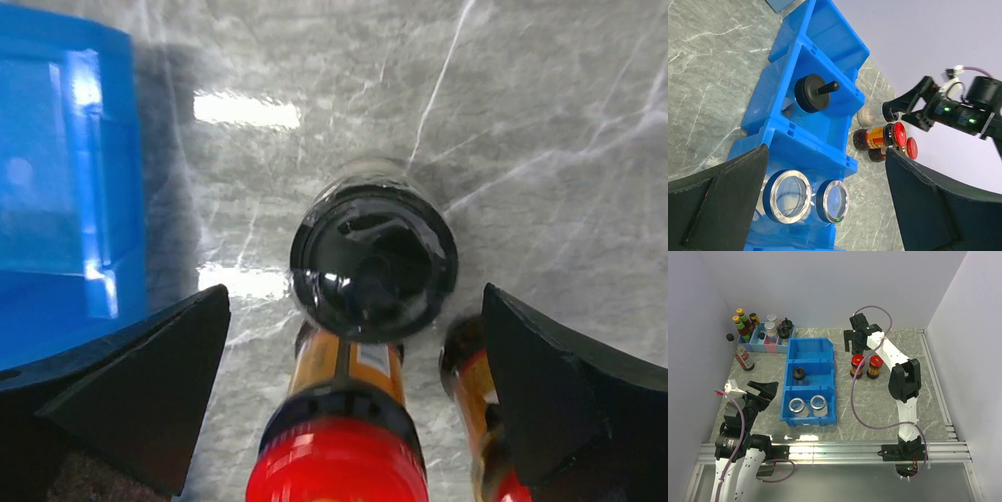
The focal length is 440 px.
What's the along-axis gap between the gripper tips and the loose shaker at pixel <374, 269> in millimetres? 11 millimeters.
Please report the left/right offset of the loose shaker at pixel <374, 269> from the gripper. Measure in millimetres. 7 millimeters right.
